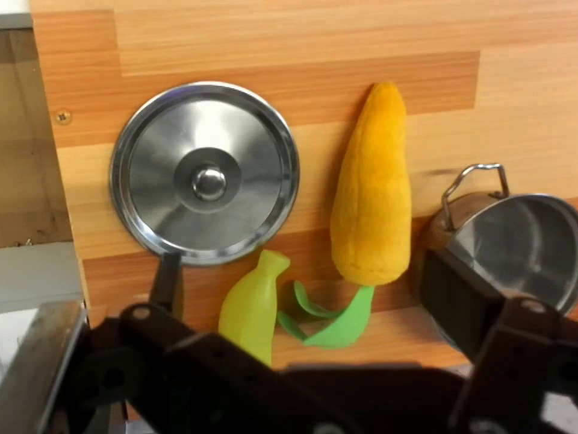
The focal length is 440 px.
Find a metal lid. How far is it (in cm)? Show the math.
Pixel: (208, 180)
Endpoints: (110, 173), (298, 173)
Size in pixels = 298 - 110 = 188 px
Physical size ~ 9.9 cm
Depth = focal length * physical size / size in pixels = 440 * 9.9 / 188 = 23.2 cm
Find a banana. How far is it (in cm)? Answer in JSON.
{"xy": [248, 305], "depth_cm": 24.2}
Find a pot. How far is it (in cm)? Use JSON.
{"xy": [527, 241], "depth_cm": 24.5}
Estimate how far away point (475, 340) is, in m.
0.128
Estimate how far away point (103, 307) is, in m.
0.250
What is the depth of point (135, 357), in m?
0.109
